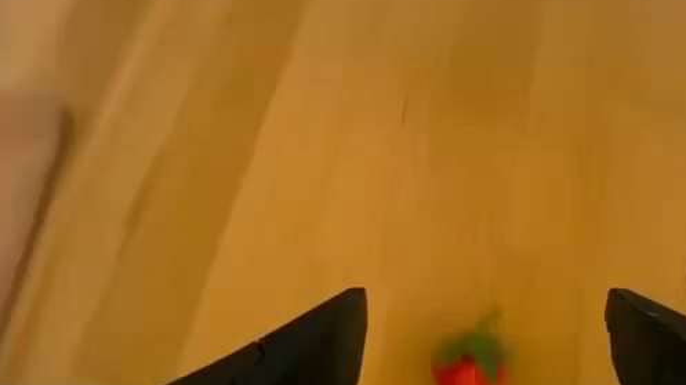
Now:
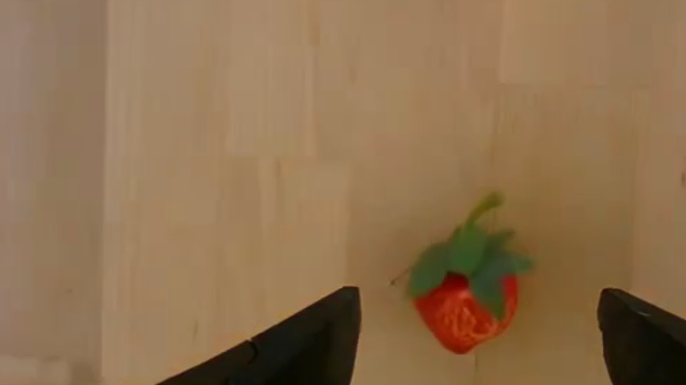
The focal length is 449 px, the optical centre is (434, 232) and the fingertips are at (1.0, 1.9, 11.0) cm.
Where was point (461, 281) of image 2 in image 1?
[471, 361]
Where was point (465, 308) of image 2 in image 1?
[472, 379]
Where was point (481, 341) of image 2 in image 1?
out of view
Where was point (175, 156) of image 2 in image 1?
[274, 251]
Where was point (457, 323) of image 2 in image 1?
out of view
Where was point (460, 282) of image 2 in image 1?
[470, 361]
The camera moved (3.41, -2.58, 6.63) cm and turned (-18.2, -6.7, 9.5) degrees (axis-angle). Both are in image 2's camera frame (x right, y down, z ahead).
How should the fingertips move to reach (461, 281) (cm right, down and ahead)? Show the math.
Same point in image 1: (471, 361)
Lens distortion: small
Corrected for the turn = (471, 361) rotated by (18.2, 6.7, -9.5) degrees = (531, 204)
Parallax in y = 204 - 281 = -77 px
Pixels from centre = 204 - 232 = -28 px
Depth = (focal length * move down - pixels from centre * move ahead) / parallax = (449 * (-2.58) - (-28) * 6.63) / (-77) = (-1158.42 - (-185.64)) / (-77) = -972.78 / (-77) = 12.6 cm
Right of the camera = (x - centre x) * depth / focal length = (461 - 434) * 12.6 / 449 = 0.8 cm
Down from the camera = (y - centre y) * depth / focal length = (281 - 232) * 12.6 / 449 = 1.4 cm
From the fingertips = (right, down, depth) - fingertips = (0.8, 1.4, 12.6) - (1.0, 1.9, 11.0) = (-0.2, -0.5, 1.6) cm
Would closing now pinch that exact spot? no
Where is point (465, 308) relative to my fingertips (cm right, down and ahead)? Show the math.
Same point in image 1: (472, 379)
Lens distortion: small
Corrected for the turn = (472, 379) rotated by (18.2, 6.7, -9.5) degrees = (534, 221)
Parallax in y = 221 - 308 = -87 px
Pixels from centre = 221 - 232 = -11 px
Depth = (focal length * move down - pixels from centre * move ahead) / parallax = (449 * (-2.58) - (-11) * 6.63) / (-87) = (-1158.42 - (-72.93)) / (-87) = -1085.49 / (-87) = 12.5 cm
Right of the camera = (x - centre x) * depth / focal length = (465 - 434) * 12.5 / 449 = 0.9 cm
Down from the camera = (y - centre y) * depth / focal length = (308 - 232) * 12.5 / 449 = 2.1 cm
From the fingertips = (right, down, depth) - fingertips = (0.9, 2.1, 12.5) - (1.0, 1.9, 11.0) = (-0.1, 0.2, 1.5) cm
Would closing now pinch that exact spot? maybe
